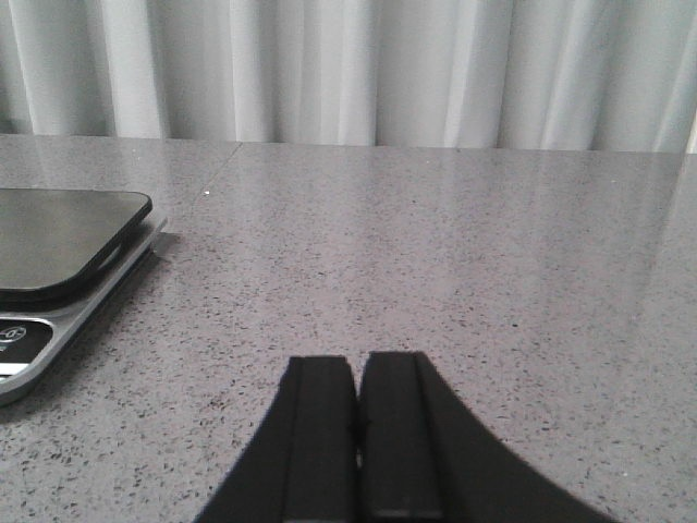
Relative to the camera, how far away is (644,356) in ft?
0.944

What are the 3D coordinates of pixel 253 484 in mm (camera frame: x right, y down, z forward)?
(-12, 31, 72)

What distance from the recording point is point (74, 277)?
27.3 centimetres

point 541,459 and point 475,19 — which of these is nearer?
point 541,459

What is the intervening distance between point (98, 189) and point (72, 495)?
356 millimetres

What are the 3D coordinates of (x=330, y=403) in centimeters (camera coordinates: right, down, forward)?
(-0.2, 2.6, 9.0)

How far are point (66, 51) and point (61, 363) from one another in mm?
539

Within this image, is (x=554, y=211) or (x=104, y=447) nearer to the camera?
(x=104, y=447)

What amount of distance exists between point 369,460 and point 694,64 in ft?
2.470

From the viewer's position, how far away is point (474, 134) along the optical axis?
69.6 cm

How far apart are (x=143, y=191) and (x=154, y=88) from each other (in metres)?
0.223

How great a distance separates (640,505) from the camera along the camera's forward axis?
20.3 cm

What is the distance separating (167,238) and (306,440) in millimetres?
351

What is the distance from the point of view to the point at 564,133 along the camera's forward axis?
2.263 feet

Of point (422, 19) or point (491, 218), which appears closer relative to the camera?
point (491, 218)

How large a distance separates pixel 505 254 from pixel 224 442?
0.253 metres

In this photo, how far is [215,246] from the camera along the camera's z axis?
15.54 inches

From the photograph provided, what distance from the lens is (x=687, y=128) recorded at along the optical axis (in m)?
0.683

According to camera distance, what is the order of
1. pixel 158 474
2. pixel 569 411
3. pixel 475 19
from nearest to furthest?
pixel 158 474 → pixel 569 411 → pixel 475 19

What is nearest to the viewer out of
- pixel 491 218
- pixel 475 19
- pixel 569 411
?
pixel 569 411

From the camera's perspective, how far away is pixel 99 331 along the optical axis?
291 millimetres

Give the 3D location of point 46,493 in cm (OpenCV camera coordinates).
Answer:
(-11.1, 9.1, 20.1)

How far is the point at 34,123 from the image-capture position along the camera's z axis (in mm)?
685
